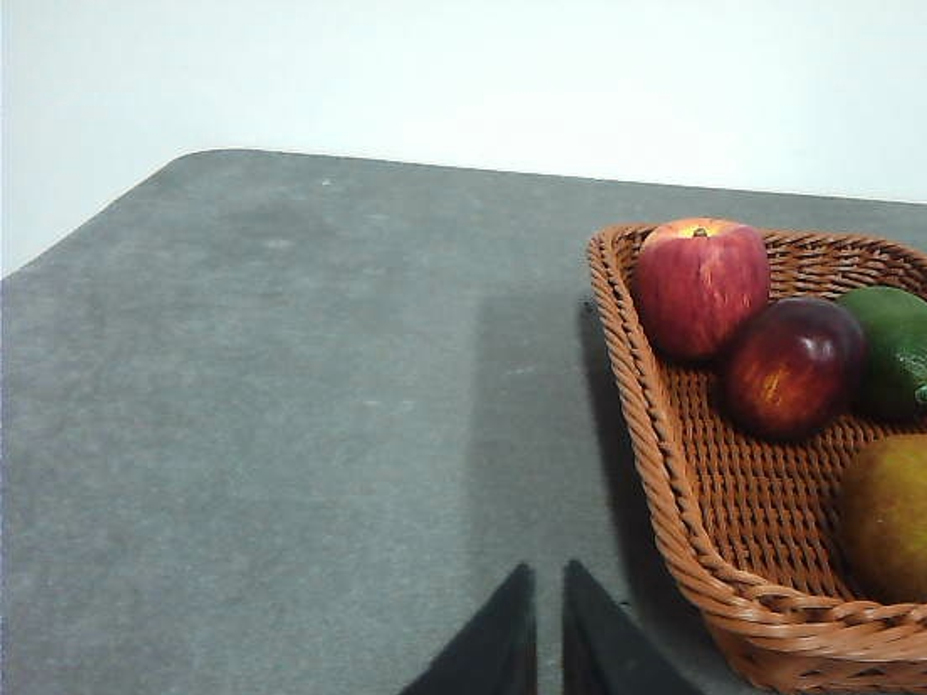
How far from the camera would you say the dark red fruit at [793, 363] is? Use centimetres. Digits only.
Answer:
32.1
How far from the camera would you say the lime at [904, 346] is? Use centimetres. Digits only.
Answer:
34.3
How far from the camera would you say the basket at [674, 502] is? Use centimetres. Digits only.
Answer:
22.7
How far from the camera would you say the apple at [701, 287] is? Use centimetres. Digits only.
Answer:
36.4
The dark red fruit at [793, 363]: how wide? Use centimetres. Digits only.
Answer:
5.5
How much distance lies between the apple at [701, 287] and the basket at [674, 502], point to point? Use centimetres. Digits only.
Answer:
16.5
